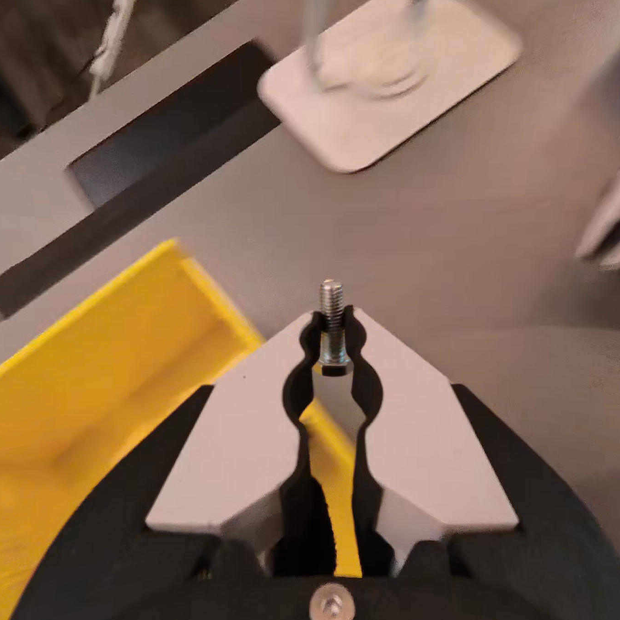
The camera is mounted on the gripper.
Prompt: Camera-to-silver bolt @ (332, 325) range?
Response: The silver bolt @ (332, 325) has a depth from the camera of 14.0 cm.

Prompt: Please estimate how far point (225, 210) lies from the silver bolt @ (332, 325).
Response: distance from point (225, 210) to the silver bolt @ (332, 325) is roughly 27.8 cm

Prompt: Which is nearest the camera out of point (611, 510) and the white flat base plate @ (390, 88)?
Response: Depth-wise, of point (611, 510) and the white flat base plate @ (390, 88), the nearer is point (611, 510).

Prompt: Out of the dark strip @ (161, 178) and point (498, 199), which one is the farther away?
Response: Ranking the dark strip @ (161, 178) and point (498, 199) by depth, the farther comes out as the dark strip @ (161, 178).

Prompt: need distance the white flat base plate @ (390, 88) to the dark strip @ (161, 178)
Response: As the crow flies, the white flat base plate @ (390, 88) to the dark strip @ (161, 178) is 24.8 cm.

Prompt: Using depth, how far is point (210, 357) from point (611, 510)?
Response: From point (210, 357) to point (611, 510) it is 32.7 cm.

